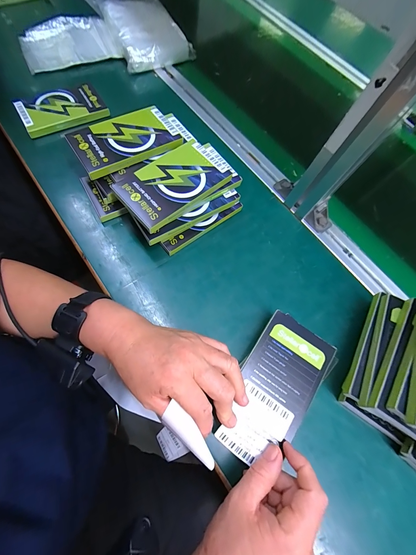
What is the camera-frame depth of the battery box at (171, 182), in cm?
29.4
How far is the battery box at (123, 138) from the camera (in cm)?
30.7
